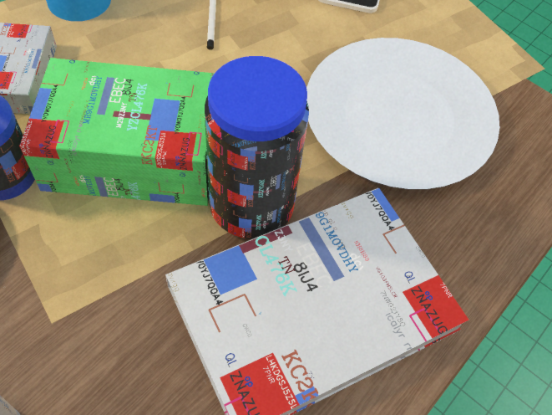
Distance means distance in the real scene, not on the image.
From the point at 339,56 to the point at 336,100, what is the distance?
5.6cm

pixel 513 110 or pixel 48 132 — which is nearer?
pixel 48 132

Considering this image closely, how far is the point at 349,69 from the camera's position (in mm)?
653

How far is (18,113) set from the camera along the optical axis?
2.002 feet

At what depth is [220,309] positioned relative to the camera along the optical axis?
494mm

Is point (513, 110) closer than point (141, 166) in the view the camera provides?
No

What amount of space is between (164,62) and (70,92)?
141 millimetres

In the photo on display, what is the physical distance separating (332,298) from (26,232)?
0.267m

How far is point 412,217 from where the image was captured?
1.888ft

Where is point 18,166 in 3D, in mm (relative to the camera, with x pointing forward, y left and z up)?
(539, 219, 34)

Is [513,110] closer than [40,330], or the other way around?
[40,330]

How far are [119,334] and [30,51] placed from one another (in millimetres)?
298

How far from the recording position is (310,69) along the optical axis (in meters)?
0.664

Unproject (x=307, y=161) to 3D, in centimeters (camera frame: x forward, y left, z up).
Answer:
(60.1, -3.0, 4.3)

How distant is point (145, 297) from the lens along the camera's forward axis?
519mm

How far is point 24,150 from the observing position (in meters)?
0.514

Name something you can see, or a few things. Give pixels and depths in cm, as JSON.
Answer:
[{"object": "box", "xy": [119, 132], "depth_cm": 52.1}, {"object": "jar", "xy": [255, 144], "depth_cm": 43.9}, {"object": "book", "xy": [312, 308], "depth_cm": 49.9}]

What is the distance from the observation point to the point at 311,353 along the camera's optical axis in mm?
480
